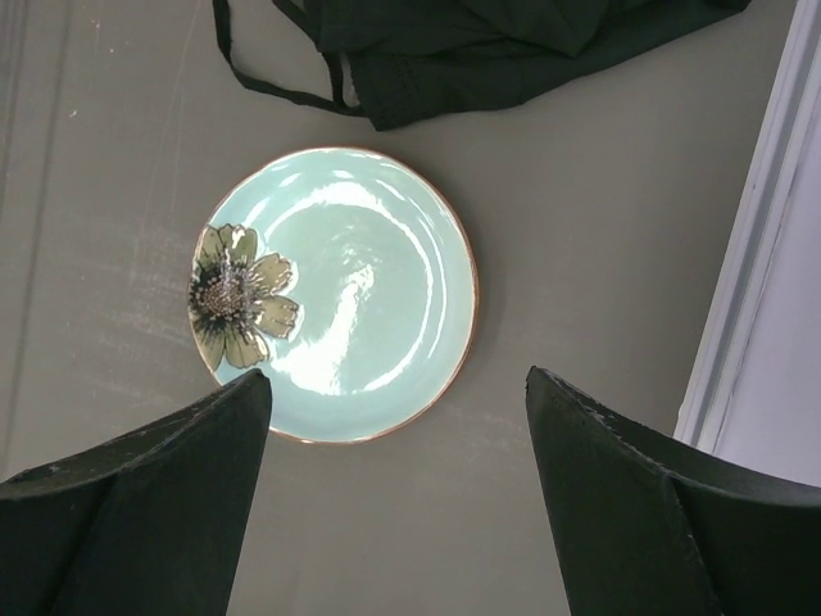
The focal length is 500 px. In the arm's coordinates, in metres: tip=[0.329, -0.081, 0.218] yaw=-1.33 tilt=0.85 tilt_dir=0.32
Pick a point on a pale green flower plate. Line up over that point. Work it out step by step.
Pale green flower plate: pixel (335, 276)
Spot straight below the gripper: (427, 335)
Error right in the image ≈ -0.064 m
Error up in the image ≈ 0.040 m
Image right, in the arm's axes = (cos(yaw), sin(yaw)) = (cos(-1.33), sin(-1.33)) = (0.238, -0.971)
Image up, in the arm's axes = (-sin(yaw), cos(yaw)) = (0.971, 0.238)
Move = error right × image right + error up × image up = -0.064 × (0.238, -0.971) + 0.040 × (0.971, 0.238) = (0.024, 0.072) m
Goal = tip + move = (0.329, -0.081) + (0.024, 0.072) = (0.353, -0.009) m
Distance to move = √(0.024² + 0.072²) = 0.076 m
Lined up to begin with (within 0.02 m)? 0.076 ≥ 0.02, so no
